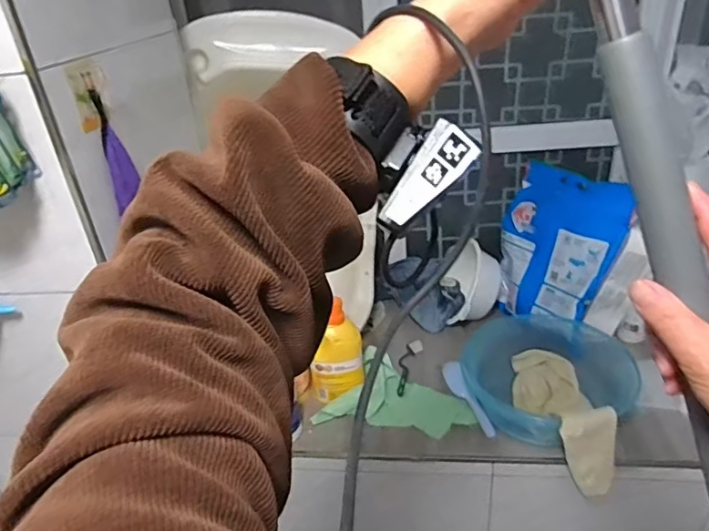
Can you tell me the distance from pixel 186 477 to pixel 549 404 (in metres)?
1.146

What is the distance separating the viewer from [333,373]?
50.49 inches

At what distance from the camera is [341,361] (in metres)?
1.267

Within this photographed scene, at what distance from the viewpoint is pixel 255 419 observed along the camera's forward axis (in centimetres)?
23.0

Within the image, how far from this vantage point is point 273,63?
1.223m

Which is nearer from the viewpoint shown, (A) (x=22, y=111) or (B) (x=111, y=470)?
(B) (x=111, y=470)

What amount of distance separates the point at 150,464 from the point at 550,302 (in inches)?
53.49

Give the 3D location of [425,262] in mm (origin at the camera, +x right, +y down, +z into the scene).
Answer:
(228, -4, 1757)

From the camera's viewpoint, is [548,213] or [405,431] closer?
[405,431]

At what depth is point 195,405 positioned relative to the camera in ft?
0.685

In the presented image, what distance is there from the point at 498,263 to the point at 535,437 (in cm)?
54.9

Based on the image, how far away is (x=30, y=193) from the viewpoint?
70.7 cm

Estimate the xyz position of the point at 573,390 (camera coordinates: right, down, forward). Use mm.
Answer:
(493, 285, 1211)

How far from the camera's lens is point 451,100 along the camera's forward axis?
153.1 centimetres

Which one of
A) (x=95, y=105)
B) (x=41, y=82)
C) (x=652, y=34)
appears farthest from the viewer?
(x=652, y=34)

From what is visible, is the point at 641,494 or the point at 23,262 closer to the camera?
the point at 23,262

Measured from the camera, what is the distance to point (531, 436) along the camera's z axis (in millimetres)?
1179

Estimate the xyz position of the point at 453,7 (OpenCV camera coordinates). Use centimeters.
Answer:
(5.1, -13.3, 28.8)

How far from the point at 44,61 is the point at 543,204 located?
1.253 m

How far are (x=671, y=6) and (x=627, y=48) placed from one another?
1296 millimetres

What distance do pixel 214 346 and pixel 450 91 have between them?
4.672ft

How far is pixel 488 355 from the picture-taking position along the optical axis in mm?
1361

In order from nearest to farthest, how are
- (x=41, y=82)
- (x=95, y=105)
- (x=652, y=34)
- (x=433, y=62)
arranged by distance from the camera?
(x=433, y=62) → (x=41, y=82) → (x=95, y=105) → (x=652, y=34)
